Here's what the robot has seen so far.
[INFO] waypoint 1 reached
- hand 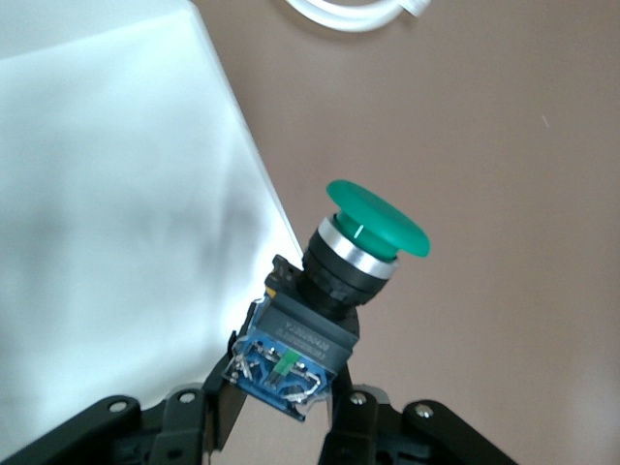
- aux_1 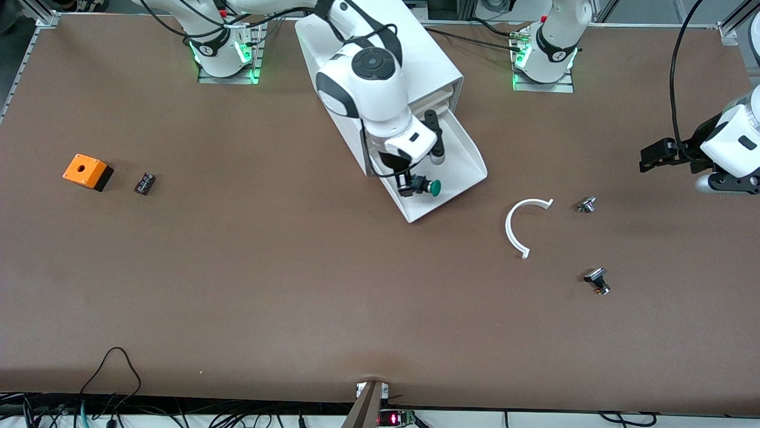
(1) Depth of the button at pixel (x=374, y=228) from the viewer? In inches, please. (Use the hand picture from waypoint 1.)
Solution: roughly 4.4 inches
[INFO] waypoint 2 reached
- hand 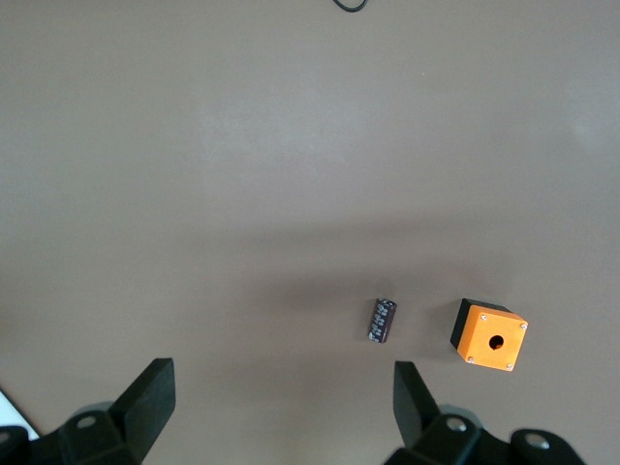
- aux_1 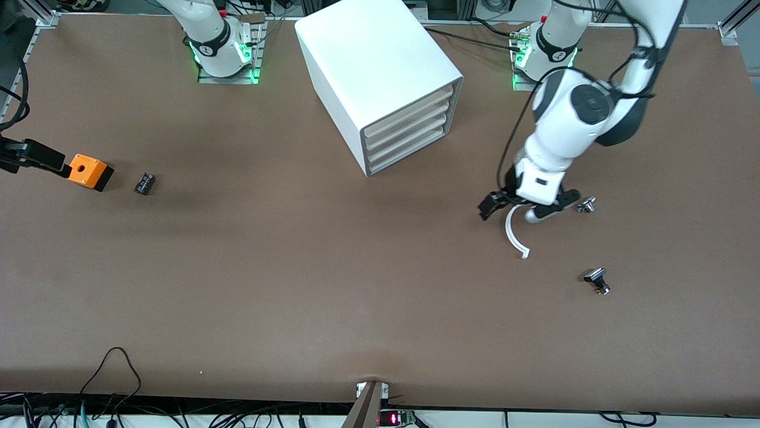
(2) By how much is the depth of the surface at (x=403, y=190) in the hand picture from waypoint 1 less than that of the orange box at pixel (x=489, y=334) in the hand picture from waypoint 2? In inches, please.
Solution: 5.5 inches
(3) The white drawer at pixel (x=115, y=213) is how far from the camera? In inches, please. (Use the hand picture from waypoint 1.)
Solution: roughly 11.9 inches
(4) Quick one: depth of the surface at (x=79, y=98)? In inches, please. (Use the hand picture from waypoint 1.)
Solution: roughly 11.7 inches
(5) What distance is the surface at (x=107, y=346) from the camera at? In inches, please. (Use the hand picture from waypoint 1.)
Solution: roughly 11.8 inches
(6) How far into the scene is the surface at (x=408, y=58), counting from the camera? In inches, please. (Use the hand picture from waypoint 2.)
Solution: roughly 20.7 inches
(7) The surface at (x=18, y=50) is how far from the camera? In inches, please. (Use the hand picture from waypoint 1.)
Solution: roughly 11.0 inches
